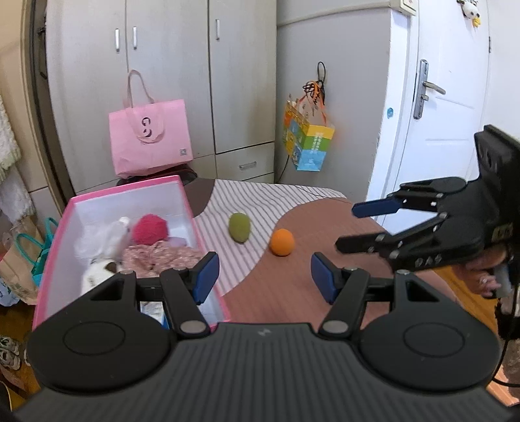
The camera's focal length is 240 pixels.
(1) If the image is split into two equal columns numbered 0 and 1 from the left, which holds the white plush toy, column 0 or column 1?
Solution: column 0
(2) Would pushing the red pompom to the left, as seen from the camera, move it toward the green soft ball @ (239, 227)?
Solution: no
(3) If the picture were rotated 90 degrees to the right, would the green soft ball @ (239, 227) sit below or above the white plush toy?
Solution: below
